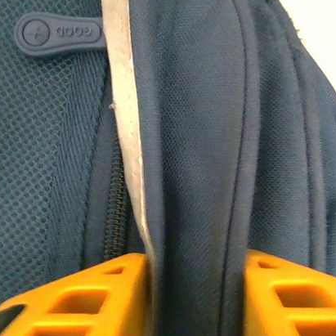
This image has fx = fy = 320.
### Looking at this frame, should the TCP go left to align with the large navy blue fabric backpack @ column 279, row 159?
Nope

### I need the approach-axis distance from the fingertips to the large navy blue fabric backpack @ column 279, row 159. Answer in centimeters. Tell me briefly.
1.6 centimeters forward.

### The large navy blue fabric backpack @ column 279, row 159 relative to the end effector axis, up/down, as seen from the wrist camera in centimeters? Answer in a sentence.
Offset is 2.8 centimeters up.

